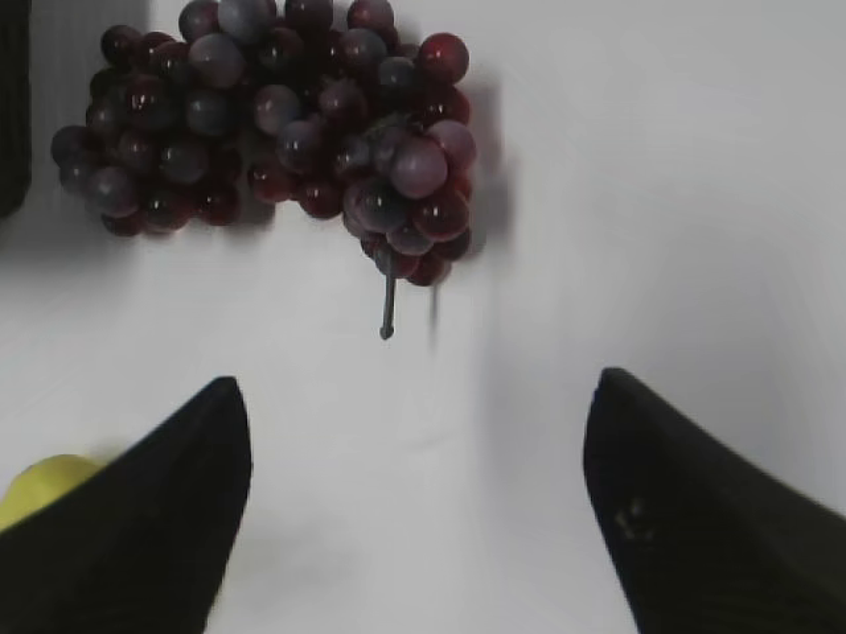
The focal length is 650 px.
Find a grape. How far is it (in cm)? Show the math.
Location: (272, 126)
Edge pixels: (255, 123), (292, 92)
Span in the image = sqrt((292 - 255)^2 + (123 - 92)^2) = 48 px
Physical span ≈ 1.7 cm
Distance from the camera = focal length * physical span / span in the image = 650 * 1.7 / 48 = 23.0 cm
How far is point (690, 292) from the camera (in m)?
0.27
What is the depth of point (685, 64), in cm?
26.6
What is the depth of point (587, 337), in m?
0.27
